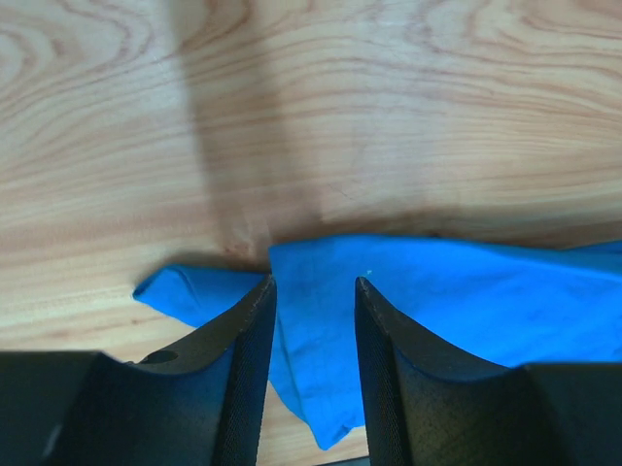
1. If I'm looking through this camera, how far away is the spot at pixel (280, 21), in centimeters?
Somewhere near 11.2 centimeters.
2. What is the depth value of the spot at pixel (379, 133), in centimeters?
It's roughly 14.1 centimeters from the lens.
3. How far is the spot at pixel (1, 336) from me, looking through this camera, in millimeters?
Depth: 183 millimeters.
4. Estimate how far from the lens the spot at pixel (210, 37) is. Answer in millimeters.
Somewhere near 112 millimeters.
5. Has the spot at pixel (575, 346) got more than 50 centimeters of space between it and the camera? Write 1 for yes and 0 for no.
0
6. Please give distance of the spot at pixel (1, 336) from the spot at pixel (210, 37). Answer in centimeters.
Straight line: 17.8 centimeters.
